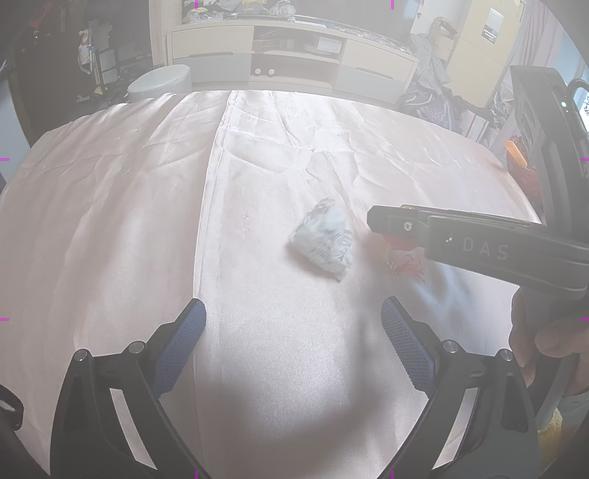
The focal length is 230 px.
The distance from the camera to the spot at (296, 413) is 3.9 in.
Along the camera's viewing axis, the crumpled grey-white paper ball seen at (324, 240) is 5.5 in out.
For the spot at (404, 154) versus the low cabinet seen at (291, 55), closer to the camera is the spot at (404, 154).
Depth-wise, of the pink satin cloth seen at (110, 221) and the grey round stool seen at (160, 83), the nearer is the pink satin cloth.
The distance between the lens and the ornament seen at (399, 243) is 5.7 in.
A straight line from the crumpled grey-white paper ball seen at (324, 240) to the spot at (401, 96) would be 60.1 in long.
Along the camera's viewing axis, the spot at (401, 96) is 45.5 in out.
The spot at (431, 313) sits 5.7 in from the camera.
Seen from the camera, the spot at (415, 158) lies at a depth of 10.2 in.
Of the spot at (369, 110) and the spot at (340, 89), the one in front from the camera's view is the spot at (369, 110).
